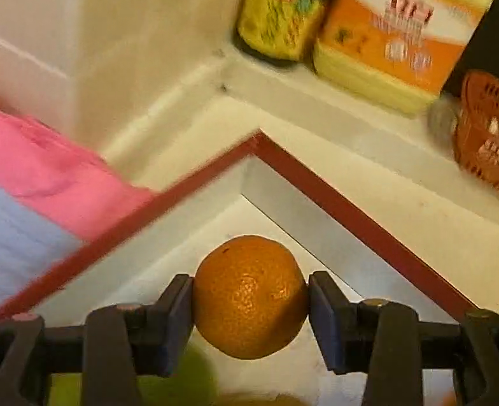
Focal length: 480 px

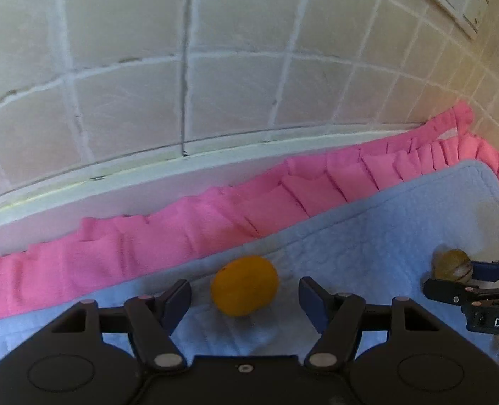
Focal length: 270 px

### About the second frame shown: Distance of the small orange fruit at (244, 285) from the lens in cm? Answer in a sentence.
The depth of the small orange fruit at (244, 285) is 14.0 cm.

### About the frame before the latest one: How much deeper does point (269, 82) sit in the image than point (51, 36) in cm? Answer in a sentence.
The depth of point (269, 82) exceeds that of point (51, 36) by 24.2 cm.

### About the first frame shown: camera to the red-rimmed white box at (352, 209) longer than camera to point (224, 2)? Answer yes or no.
No

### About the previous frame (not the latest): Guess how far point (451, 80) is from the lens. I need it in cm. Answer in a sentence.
The distance from the camera to point (451, 80) is 53.8 cm.

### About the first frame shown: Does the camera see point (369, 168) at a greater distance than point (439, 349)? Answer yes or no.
Yes

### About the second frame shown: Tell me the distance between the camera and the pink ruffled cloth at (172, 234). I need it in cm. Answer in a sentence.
The z-distance from the camera to the pink ruffled cloth at (172, 234) is 18.4 cm.

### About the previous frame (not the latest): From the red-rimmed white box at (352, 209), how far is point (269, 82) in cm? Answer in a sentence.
As the crow flies, the red-rimmed white box at (352, 209) to point (269, 82) is 24.8 cm.

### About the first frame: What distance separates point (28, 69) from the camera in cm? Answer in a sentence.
The distance between the lens and point (28, 69) is 27.6 cm.

